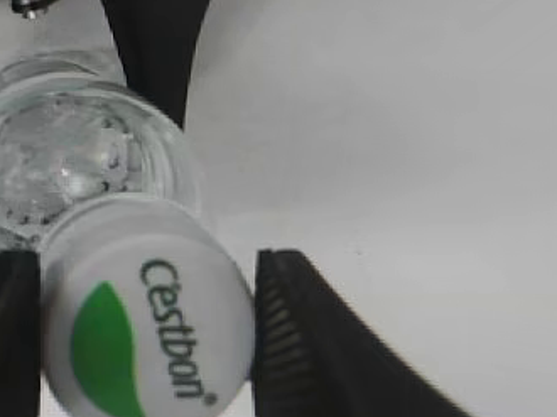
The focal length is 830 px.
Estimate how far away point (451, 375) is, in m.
0.33
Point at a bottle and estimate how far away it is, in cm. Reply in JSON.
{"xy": [75, 173], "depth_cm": 16.7}
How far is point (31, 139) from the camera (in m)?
0.17
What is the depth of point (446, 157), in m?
0.32
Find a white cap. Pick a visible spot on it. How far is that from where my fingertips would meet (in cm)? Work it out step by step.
Where the fingertips would meet: at (151, 314), depth ≈ 12.1 cm
White cap: at (149, 324), depth ≈ 11.0 cm
Ahead = object depth − fingertip depth = 11.0 − 12.1 = -1.1 cm
Right of the fingertips ≈ 0.0 cm
Down from the fingertips ≈ -0.1 cm
Straight-line distance = √(ahead² + right² + down²) = √((-1.1)² + 0.0² + (-0.1)²) = 1.1 cm
